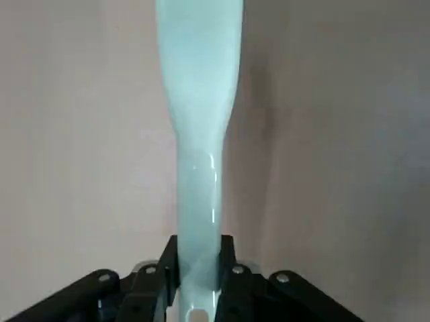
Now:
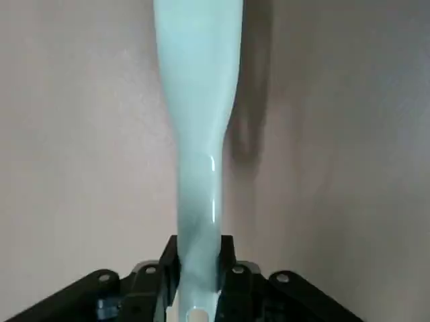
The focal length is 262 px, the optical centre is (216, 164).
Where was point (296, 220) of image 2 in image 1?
hidden
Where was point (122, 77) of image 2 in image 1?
[73, 107]
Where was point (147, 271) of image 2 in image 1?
on the gripper
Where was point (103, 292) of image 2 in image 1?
on the gripper
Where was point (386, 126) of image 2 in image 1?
[254, 166]
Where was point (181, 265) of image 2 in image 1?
moved
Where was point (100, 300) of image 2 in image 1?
on the gripper
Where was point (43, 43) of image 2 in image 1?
[23, 77]
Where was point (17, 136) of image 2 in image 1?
out of view
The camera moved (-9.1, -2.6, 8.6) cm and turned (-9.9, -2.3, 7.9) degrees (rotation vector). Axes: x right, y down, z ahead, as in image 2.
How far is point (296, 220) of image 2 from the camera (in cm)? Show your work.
Match in image 1: hidden, so can't triangulate
Estimated depth ≈ 27.1 cm
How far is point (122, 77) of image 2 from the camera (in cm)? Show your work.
Match in image 1: (73, 107)
Lens distortion: small
Corrected for the turn = (73, 107) rotated by (9.9, 2.3, -7.9) degrees = (70, 80)
Disparity in x = 70 - 122 = -52 px
Pixels from centre = 70 - 216 = -146 px
Depth = (focal length × move right - pixels from centre × move ahead) / disparity = (262 × (-9.1) - (-146) × 8.6) / (-52) = (-2384.2 - (-1255.6)) / (-52) = -1128.6 / (-52) = 21.7 cm
